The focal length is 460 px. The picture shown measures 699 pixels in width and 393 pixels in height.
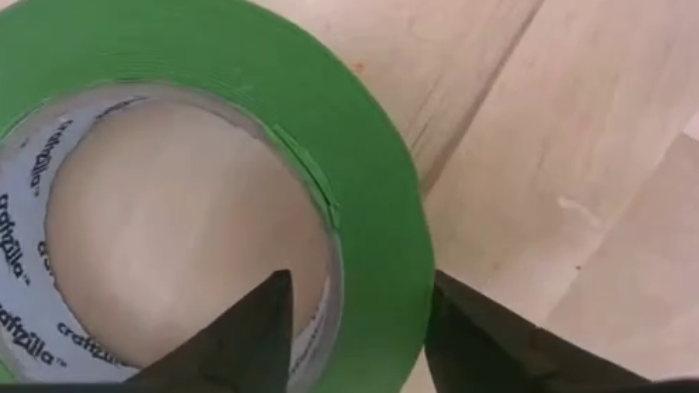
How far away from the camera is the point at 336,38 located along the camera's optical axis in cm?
10.7

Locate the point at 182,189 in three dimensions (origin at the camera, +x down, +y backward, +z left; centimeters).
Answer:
(-0.2, -11.2, 4.2)

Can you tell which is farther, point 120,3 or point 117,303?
point 117,303

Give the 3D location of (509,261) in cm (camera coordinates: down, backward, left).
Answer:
(1.7, -12.0, -4.1)

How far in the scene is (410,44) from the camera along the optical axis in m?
0.11

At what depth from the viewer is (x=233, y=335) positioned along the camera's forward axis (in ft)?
0.22

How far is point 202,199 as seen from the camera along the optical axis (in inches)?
4.44

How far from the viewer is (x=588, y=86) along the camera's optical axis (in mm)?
112

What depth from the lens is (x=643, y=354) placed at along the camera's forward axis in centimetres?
12.6

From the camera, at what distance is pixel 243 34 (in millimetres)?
84

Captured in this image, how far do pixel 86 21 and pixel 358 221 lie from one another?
2.48 inches

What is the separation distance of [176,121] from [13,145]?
3.5cm

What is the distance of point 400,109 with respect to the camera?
111mm

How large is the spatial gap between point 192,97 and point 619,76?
9.7cm

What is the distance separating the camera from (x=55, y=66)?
0.08m

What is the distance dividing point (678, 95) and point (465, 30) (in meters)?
0.05

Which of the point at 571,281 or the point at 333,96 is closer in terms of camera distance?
the point at 333,96

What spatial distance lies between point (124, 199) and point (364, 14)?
74 millimetres

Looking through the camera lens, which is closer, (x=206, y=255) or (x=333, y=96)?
(x=333, y=96)

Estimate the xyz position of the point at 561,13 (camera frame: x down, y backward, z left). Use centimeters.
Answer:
(-4.2, -10.9, -4.8)

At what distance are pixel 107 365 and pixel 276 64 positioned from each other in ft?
0.30
